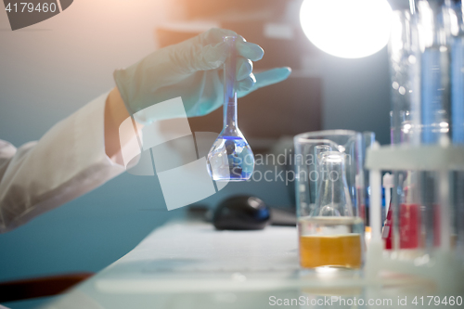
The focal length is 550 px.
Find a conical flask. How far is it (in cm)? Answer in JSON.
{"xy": [332, 186], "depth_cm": 55.7}
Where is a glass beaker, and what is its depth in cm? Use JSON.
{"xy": [329, 199], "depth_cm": 55.6}
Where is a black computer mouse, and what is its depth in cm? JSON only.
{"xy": [241, 213], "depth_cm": 90.4}
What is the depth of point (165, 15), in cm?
118.2
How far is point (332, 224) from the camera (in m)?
0.53
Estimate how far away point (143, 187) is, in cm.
118.5
